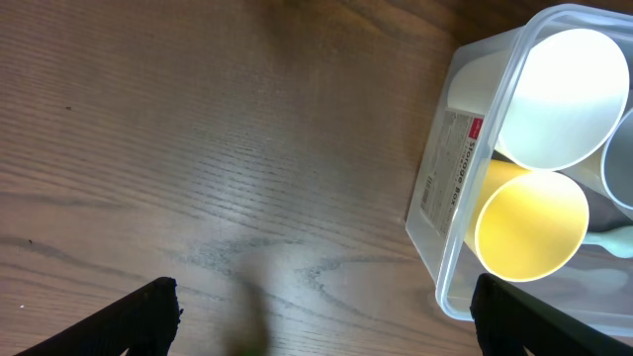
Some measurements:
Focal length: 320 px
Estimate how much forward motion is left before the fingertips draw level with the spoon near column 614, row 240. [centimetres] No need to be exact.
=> Around 17 cm to go.
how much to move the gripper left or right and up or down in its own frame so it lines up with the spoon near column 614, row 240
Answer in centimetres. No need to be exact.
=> Move the gripper 27 cm right and 11 cm down.
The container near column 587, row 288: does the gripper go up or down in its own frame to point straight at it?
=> It's down.
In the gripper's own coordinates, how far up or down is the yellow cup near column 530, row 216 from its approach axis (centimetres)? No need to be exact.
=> It's 5 cm down.
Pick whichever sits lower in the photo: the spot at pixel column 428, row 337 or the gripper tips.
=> In the photo, the spot at pixel column 428, row 337 appears lower than the gripper tips.
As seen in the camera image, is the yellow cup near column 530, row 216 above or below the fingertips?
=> In the camera image, the yellow cup near column 530, row 216 is above the fingertips.
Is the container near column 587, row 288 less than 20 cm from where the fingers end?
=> no
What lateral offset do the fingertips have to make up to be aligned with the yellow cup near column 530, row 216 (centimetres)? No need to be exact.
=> It comes to 15 cm right.
